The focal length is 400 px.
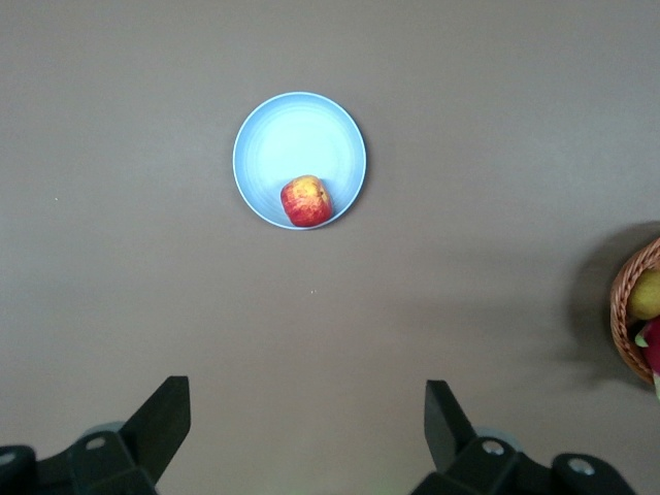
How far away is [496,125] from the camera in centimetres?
57.9

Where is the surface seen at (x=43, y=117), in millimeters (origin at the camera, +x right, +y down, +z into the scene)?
(-470, -219, 643)

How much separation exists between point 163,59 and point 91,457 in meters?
0.651

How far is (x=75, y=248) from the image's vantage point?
0.670 meters

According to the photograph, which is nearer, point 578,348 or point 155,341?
point 578,348

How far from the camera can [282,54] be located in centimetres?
59.4

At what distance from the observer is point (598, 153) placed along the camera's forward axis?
1.874 ft

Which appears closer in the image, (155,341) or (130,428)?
(130,428)

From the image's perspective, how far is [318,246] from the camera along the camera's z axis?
630 mm

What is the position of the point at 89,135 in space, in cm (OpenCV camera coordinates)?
(-39.4, -18.8, 64.0)

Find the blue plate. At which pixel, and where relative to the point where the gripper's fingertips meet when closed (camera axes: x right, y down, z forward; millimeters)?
[293, 139], offset (-50, -232, 439)

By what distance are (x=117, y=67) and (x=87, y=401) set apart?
1.882 feet

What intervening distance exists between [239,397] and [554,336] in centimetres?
51.9

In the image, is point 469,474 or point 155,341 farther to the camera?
point 155,341

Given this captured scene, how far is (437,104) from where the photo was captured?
58.3cm

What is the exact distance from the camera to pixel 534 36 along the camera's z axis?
0.558 m

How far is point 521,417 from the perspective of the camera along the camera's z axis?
637 mm

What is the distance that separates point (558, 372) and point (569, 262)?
0.175 metres
